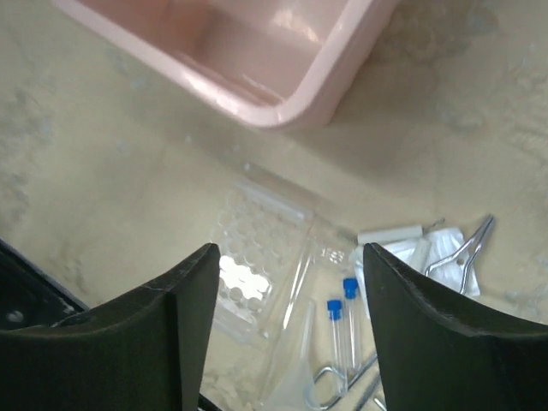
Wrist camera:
(1) I'd like the distance from the camera to pixel (400, 197). (Unit: inches) Leave out the unit.
Solution: 12.6
(2) Quick check: how far is pixel (496, 120) from pixel (364, 102)? (Unit: inches) Leave out the unit.
Solution: 4.3
(3) What's the spatial distance between pixel (529, 372) and pixel (400, 197)? (Unit: inches) Leave out the unit.
Solution: 11.2
